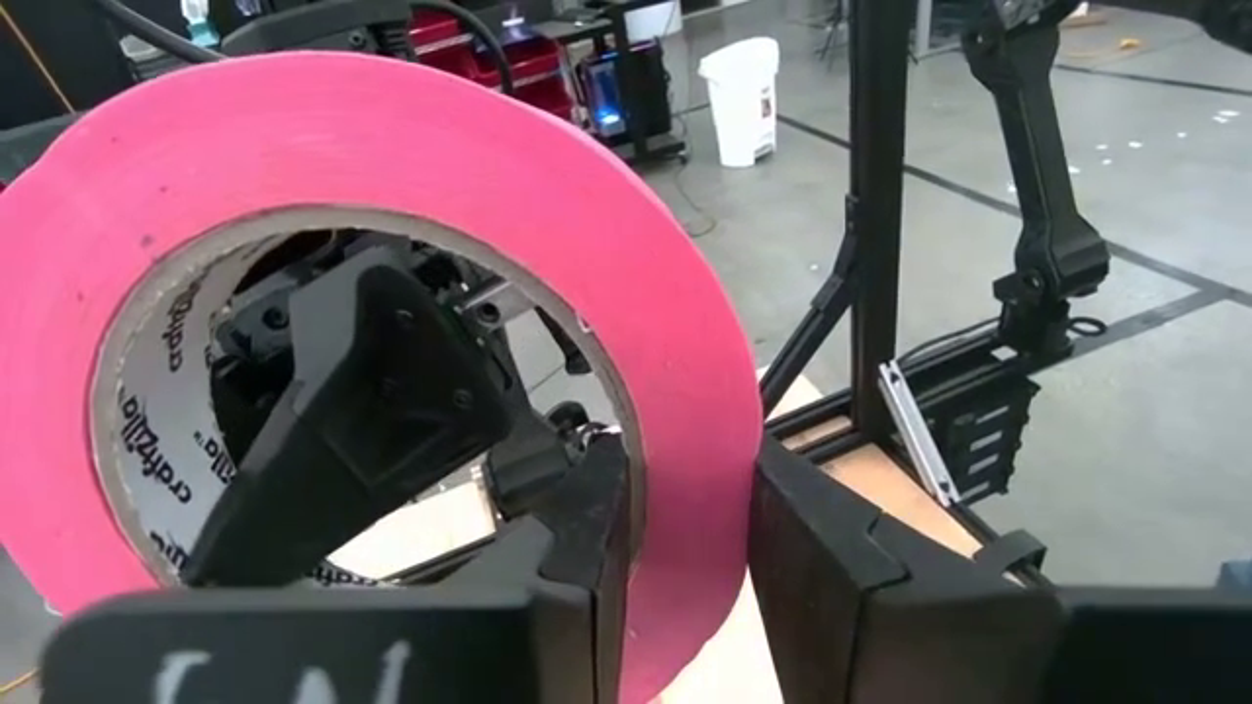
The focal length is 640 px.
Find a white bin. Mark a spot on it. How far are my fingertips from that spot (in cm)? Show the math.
Where the fingertips would meet: at (690, 469), depth ~ 11.0 cm
White bin: at (740, 67), depth ~ 354.9 cm
Forward = object depth - fingertip depth = 354.9 - 11.0 = 343.9 cm
Right of the fingertips ~ 60.4 cm
Down from the fingertips ~ -165.6 cm
Total distance = sqrt(forward**2 + right**2 + down**2) = sqrt(343.9**2 + 60.4**2 + (-165.6)**2) = 386.4 cm
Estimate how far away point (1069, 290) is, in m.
0.69
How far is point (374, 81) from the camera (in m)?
0.08
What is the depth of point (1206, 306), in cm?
222.4
